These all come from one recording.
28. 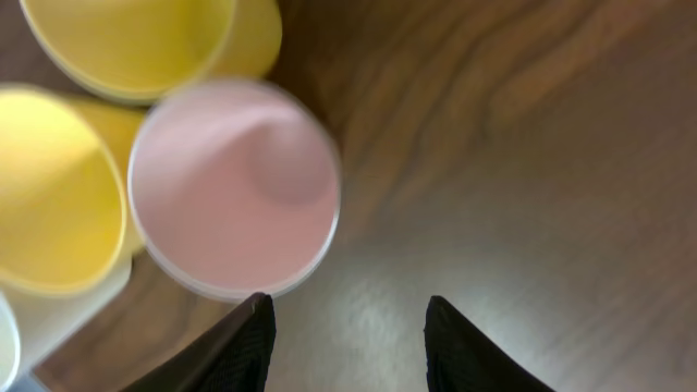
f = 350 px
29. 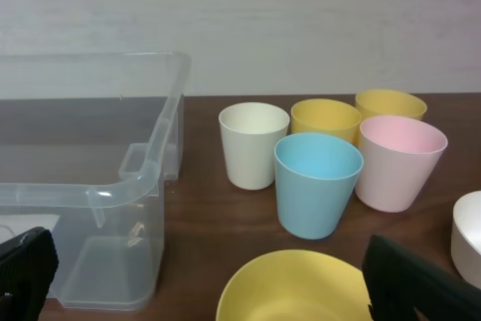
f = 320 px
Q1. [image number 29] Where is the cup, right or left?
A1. Right

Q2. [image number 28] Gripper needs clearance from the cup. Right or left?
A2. Right

